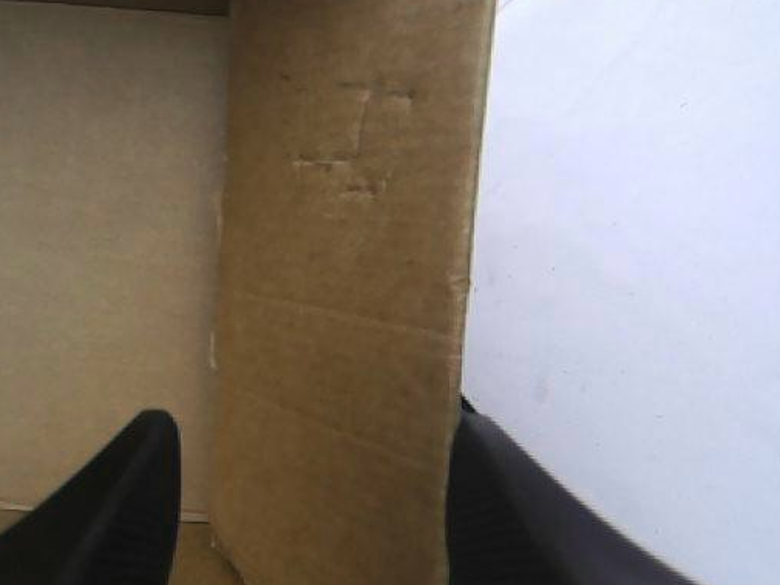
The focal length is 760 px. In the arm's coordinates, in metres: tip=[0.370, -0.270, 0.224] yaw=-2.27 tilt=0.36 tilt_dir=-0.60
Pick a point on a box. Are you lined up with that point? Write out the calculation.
Box: at (113, 190)
Going straight down, the gripper lands at: (323, 355)
Gap right in the image ≈ -0.076 m
Gap up in the image ≈ 0.058 m
Image right, in the arm's axes = (cos(yaw), sin(yaw)) = (cos(-2.27), sin(-2.27)) = (-0.644, -0.765)
Image up, in the arm's axes = (-sin(yaw), cos(yaw)) = (0.765, -0.644)
Move = gap right × image right + gap up × image up = -0.076 × (-0.644, -0.765) + 0.058 × (0.765, -0.644) = (0.093, 0.021) m
Target = tip + move = (0.370, -0.270) + (0.093, 0.021) = (0.463, -0.249) m
Distance to move = √(0.093² + 0.021²) = 0.095 m
Lined up (within 0.02 m)? 0.095 ≥ 0.02, so no
